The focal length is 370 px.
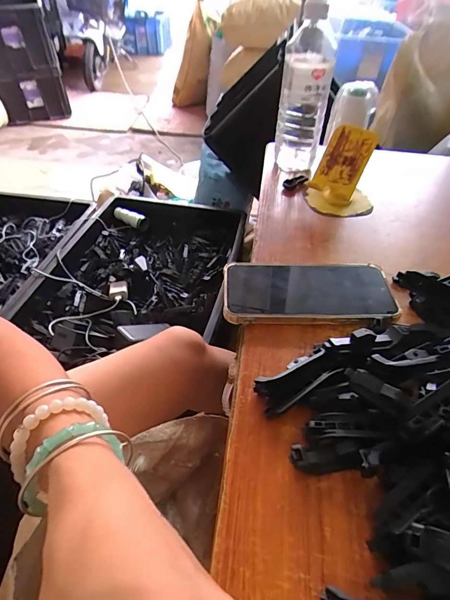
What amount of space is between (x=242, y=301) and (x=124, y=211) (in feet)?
2.72

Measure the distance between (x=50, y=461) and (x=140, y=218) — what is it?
0.94 m

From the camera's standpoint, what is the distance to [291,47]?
51.6 centimetres

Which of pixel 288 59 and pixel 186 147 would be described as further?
pixel 186 147

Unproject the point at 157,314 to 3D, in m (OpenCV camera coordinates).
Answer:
(-0.144, 0.030, 0.797)

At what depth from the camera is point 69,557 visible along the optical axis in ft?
0.45

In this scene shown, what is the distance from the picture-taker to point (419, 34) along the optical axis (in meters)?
1.25

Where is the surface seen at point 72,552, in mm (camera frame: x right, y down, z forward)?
(-56, 93, 138)

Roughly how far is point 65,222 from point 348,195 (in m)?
0.85

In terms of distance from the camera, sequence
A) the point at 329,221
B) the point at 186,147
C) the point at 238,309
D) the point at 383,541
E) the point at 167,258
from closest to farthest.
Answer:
1. the point at 383,541
2. the point at 238,309
3. the point at 329,221
4. the point at 167,258
5. the point at 186,147

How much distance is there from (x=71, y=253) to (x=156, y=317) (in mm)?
349

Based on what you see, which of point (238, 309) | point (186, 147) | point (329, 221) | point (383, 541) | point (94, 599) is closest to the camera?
point (94, 599)

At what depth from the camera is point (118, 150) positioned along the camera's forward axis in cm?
216.9

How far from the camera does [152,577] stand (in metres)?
0.13

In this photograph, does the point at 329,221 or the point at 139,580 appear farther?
the point at 329,221

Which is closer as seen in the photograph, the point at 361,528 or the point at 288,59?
the point at 361,528

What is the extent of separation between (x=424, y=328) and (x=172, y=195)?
1164 millimetres

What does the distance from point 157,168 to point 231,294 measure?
1218 mm

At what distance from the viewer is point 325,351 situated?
0.30m

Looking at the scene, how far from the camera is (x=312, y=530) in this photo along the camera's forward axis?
231mm

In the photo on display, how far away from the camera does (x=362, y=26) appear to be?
201.1 cm

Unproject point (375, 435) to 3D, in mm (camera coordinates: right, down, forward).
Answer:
(103, 93, 255)

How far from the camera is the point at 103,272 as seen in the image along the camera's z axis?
0.93m
